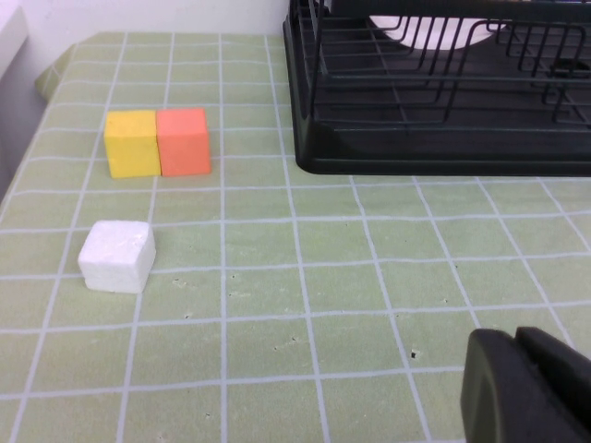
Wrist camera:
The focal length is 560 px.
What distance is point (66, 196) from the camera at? About 0.402 m from the camera.
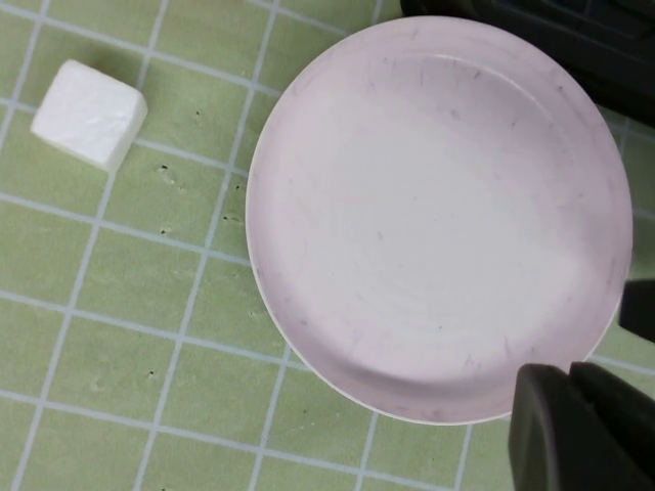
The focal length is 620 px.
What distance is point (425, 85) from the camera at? About 0.317 m from the camera.
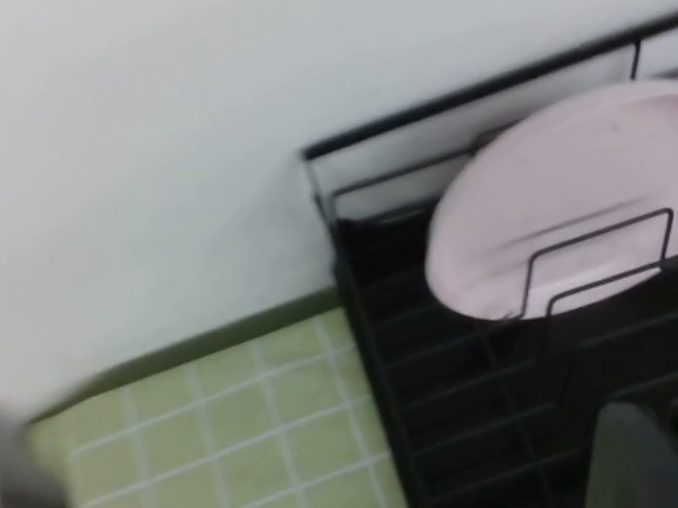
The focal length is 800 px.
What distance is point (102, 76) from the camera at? About 0.388 m from the camera.
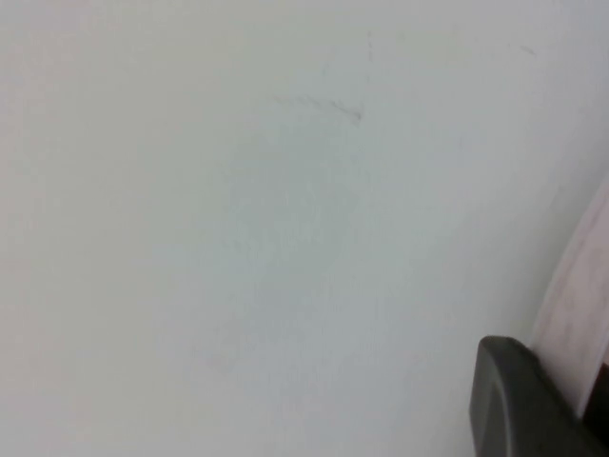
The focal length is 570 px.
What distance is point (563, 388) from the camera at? About 0.094 m from the camera.
